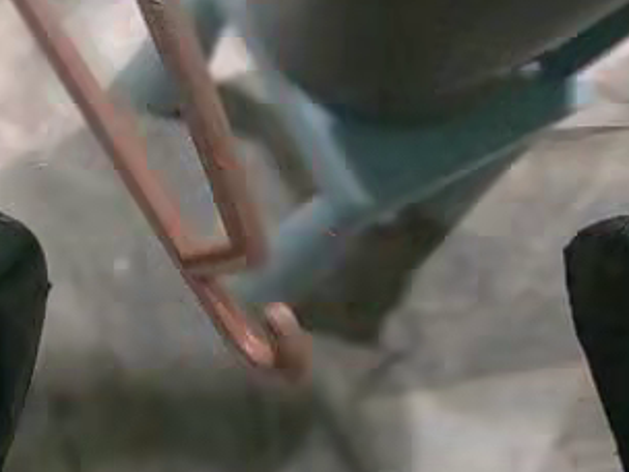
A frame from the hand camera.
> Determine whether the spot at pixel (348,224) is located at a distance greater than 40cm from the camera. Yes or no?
Yes.
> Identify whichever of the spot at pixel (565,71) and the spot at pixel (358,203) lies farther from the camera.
The spot at pixel (565,71).
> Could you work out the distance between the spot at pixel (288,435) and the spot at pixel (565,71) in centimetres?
46.0cm.
